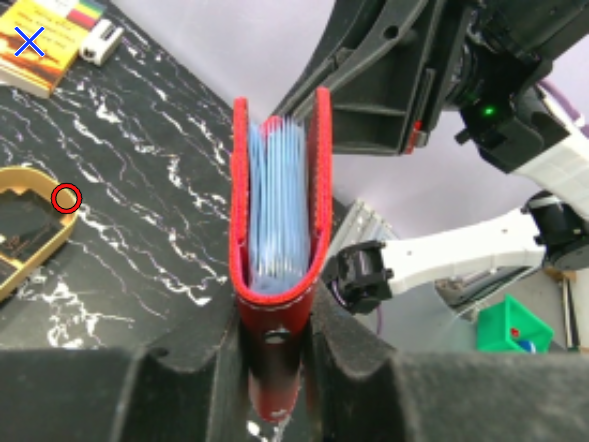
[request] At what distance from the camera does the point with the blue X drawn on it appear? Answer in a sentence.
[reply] The camera sees the point with the blue X drawn on it at a depth of 58.8 centimeters.
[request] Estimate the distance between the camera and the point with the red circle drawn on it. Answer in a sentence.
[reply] Looking through the camera, the point with the red circle drawn on it is about 47.8 centimeters away.
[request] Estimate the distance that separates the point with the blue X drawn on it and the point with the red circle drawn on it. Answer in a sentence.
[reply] The actual distance between the point with the blue X drawn on it and the point with the red circle drawn on it is close to 29.5 centimeters.
